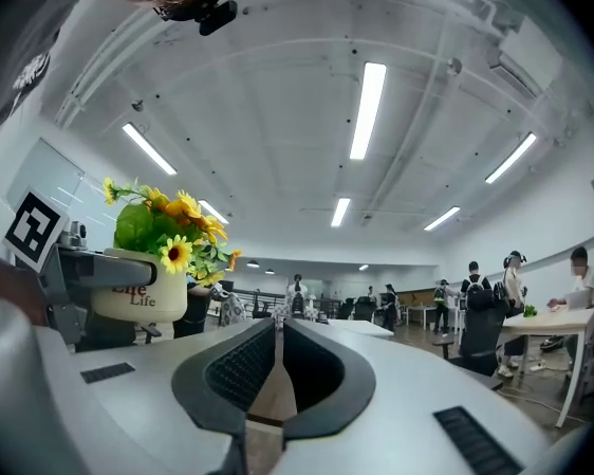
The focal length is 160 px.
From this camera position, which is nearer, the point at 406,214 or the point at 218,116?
the point at 218,116

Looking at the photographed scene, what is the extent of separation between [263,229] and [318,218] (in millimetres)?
1837

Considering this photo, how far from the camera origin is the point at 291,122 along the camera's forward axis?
2.218m

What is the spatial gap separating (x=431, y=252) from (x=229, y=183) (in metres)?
6.350

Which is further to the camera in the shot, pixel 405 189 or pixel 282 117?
pixel 405 189

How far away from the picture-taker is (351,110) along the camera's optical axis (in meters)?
1.935

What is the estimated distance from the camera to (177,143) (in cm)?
238.6

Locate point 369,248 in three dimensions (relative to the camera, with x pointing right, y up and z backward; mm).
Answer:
(2222, -321, -4720)

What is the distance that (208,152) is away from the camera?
2.746 m

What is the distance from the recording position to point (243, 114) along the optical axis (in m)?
2.075

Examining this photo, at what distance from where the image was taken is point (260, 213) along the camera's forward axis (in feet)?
16.459

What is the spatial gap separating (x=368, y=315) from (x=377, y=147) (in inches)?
139.40

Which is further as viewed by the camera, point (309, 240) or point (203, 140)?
point (309, 240)

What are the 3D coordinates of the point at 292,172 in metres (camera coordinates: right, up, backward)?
(-0.090, 1.398, -3.320)

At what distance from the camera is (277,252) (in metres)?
4.937

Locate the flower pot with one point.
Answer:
[165, 297]

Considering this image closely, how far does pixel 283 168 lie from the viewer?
10.549 ft

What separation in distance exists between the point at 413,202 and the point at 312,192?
2.590m
